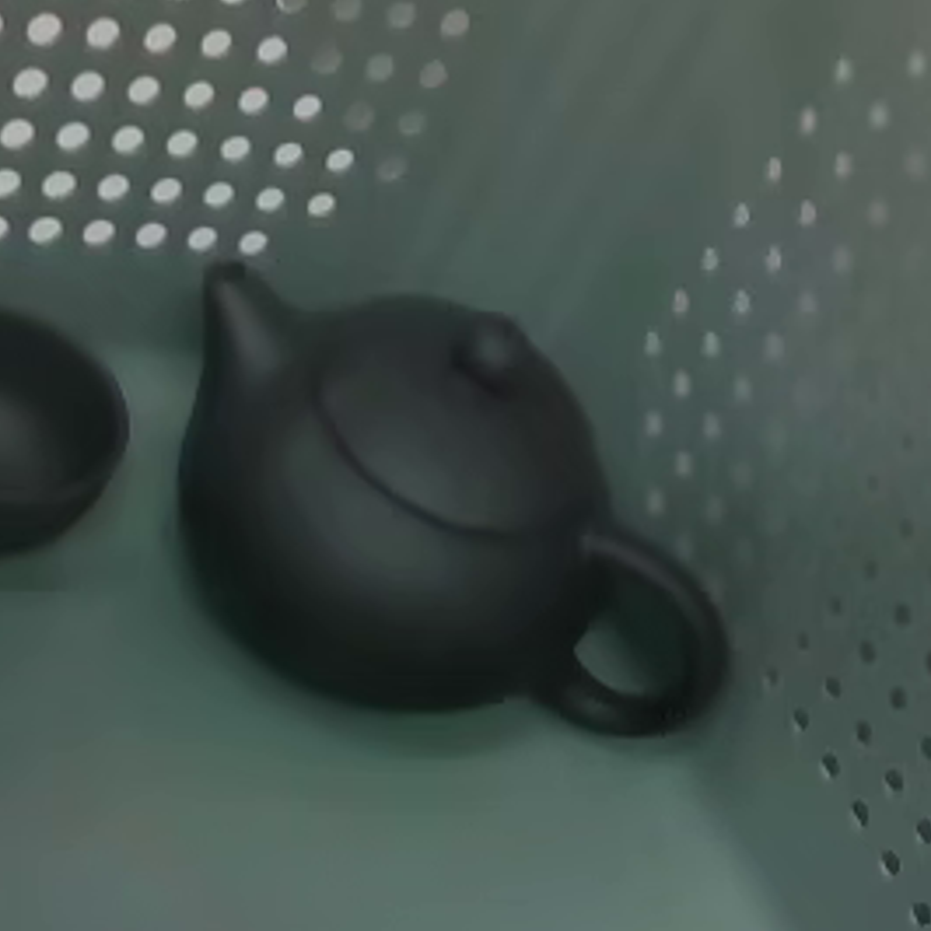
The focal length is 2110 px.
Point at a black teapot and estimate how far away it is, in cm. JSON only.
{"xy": [404, 537], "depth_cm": 36.0}
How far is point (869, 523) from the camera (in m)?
0.359
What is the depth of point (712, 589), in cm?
39.5
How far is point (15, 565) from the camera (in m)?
0.386
